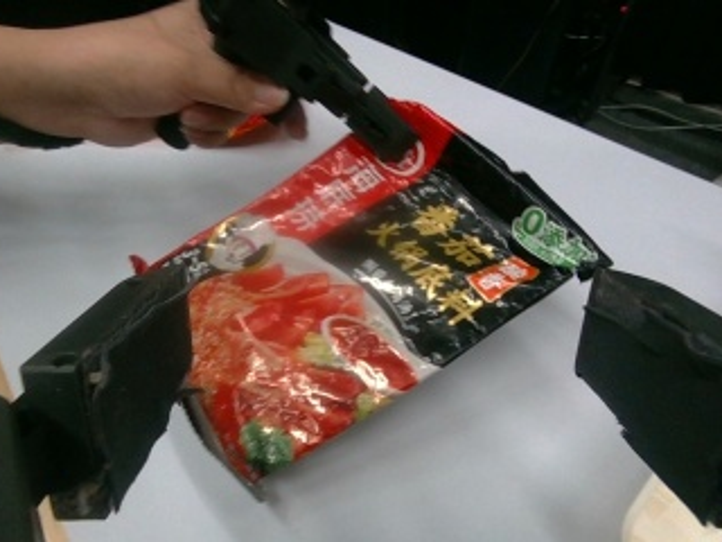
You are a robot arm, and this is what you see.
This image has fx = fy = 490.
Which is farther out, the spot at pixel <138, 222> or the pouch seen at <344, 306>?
It would be the spot at pixel <138, 222>.

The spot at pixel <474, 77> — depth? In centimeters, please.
The camera is 153.2 centimetres from the spot at pixel <474, 77>.

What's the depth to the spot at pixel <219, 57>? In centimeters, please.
I'd estimate 25.1 centimetres.

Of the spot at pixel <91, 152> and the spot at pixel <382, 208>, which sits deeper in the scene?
The spot at pixel <91, 152> is the farther one.

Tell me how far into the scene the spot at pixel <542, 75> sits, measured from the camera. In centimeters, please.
Somewhere near 155.7 centimetres.

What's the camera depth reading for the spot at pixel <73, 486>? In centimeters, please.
Close to 6.5 centimetres.

